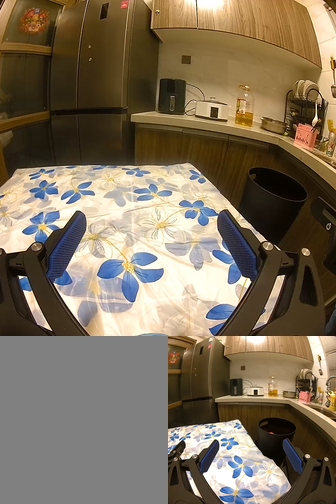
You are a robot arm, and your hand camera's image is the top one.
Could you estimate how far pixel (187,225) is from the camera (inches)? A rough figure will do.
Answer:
13 in
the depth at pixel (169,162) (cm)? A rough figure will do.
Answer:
108 cm
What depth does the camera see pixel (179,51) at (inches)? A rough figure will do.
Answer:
49 in
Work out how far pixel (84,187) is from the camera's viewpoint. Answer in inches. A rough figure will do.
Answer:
16 in
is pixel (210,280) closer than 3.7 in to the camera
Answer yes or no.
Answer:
no
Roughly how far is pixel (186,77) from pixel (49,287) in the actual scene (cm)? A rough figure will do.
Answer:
158 cm
